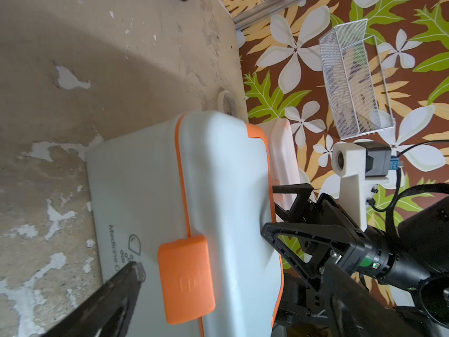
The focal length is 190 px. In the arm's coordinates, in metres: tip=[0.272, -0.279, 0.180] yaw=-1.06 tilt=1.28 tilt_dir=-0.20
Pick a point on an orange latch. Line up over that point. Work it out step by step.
Orange latch: at (186, 280)
Spot straight below the gripper: (50, 259)
Error right in the picture ~ 0.015 m
Error up in the picture ~ -0.007 m
Picture right, in the arm's axes = (cos(yaw), sin(yaw)) = (cos(-1.06), sin(-1.06)) = (0.489, -0.872)
Picture up, in the arm's axes = (-sin(yaw), cos(yaw)) = (0.872, 0.489)
Move = error right * picture right + error up * picture up = 0.015 * (0.489, -0.872) + (-0.007) * (0.872, 0.489) = (0.001, -0.017) m
Target = tip + move = (0.272, -0.279) + (0.001, -0.017) = (0.273, -0.296) m
Distance to move = sqrt(0.001**2 + (-0.017)**2) = 0.017 m
Lined up to begin with (within 0.02 m)? 0.017 < 0.02, so yes
